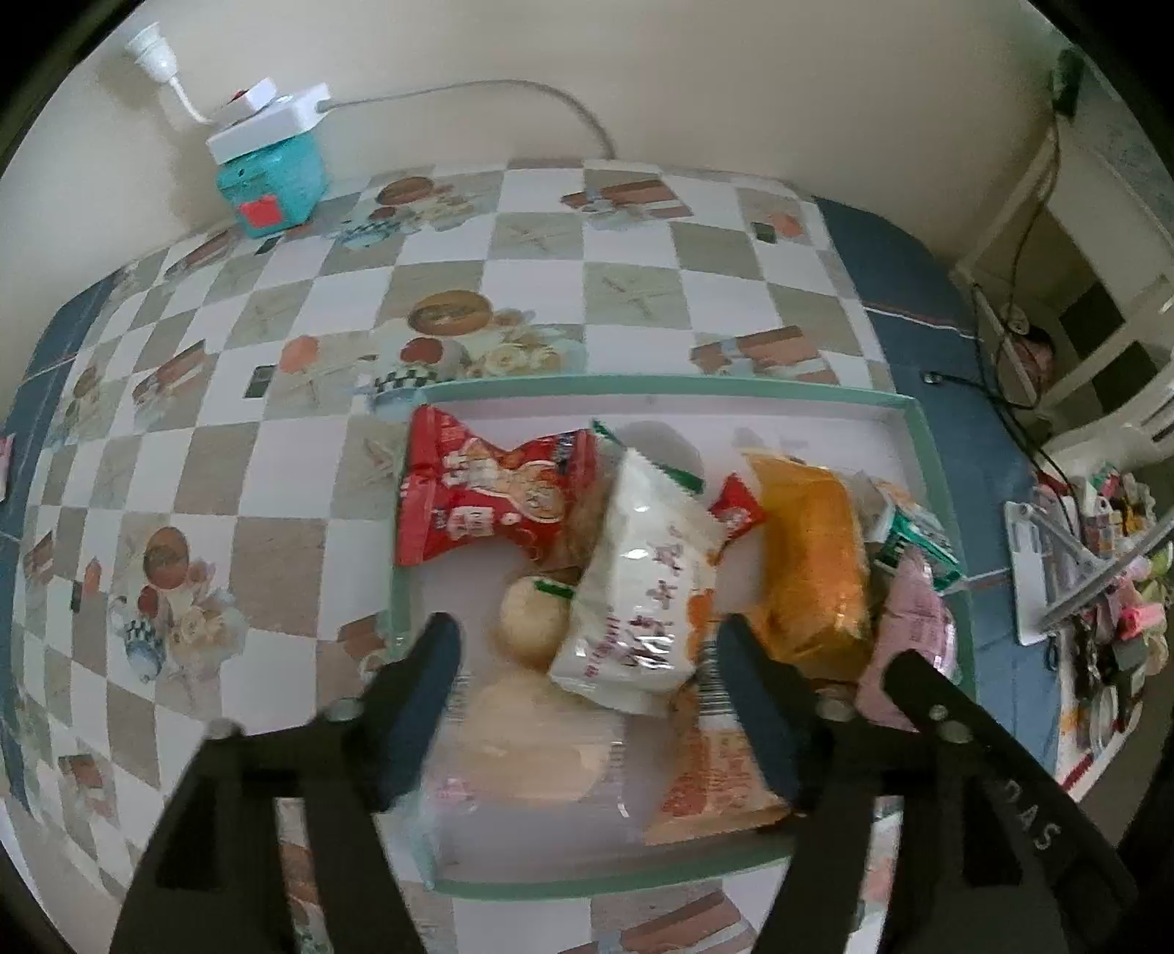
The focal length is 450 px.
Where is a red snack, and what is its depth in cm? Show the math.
Pixel: (467, 488)
Edges: (402, 483), (569, 509)
Apparent size = sqrt((569 - 402)^2 + (509 - 483)^2) = 169 px
Actual size ≈ 7.1 cm
Depth = focal length * actual size / apparent size = 450 * 7.1 / 169 = 18.9 cm
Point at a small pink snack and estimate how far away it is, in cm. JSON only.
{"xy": [915, 621], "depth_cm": 14.2}
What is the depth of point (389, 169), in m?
0.309
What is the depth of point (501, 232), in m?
0.280
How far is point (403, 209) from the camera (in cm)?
29.0
